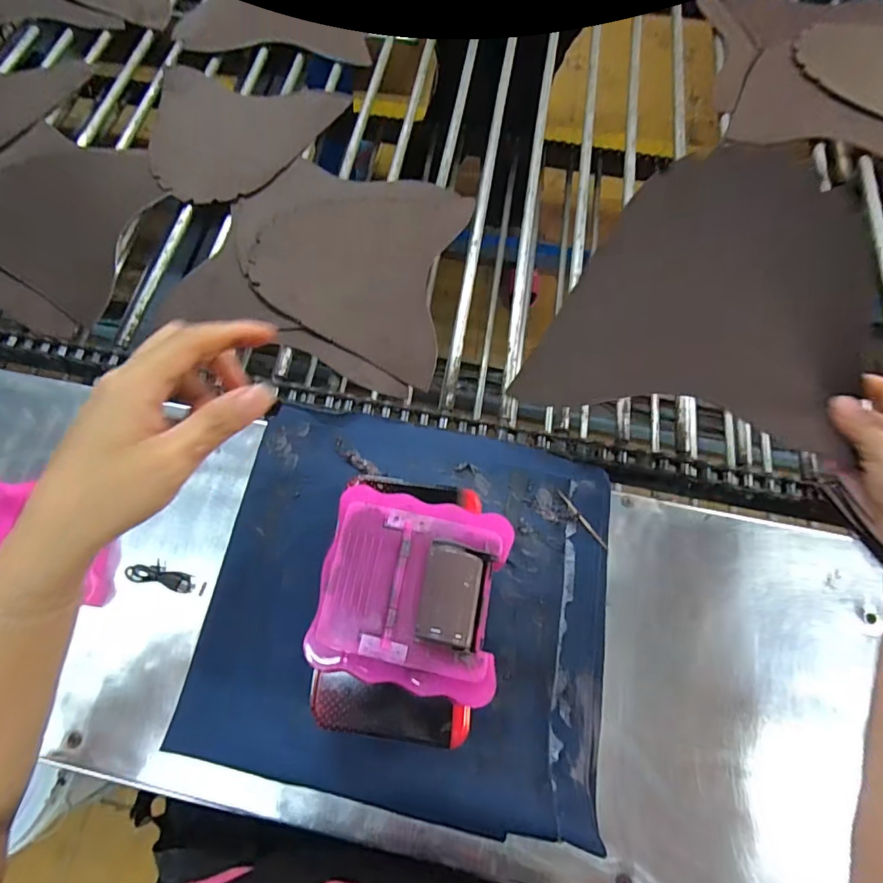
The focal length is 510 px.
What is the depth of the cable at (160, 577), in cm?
42.4
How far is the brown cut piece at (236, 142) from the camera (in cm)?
65.4
